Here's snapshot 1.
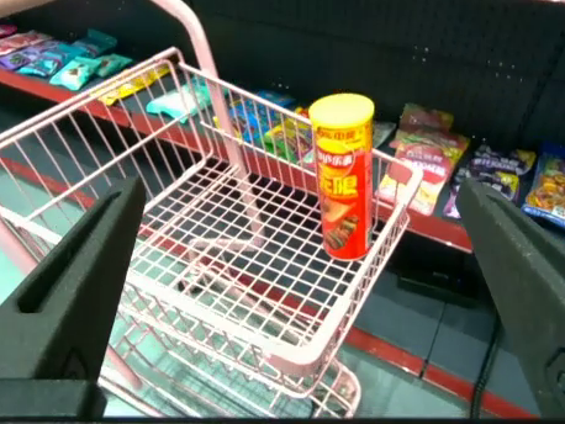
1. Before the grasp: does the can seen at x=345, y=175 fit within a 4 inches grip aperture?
yes
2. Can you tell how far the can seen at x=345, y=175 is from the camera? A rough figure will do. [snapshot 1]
18 inches
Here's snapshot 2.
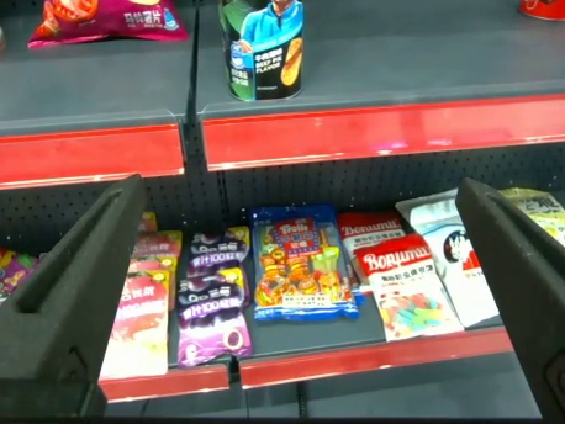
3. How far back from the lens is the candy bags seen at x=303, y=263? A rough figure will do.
27 inches
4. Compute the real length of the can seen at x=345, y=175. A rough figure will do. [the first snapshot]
8 inches
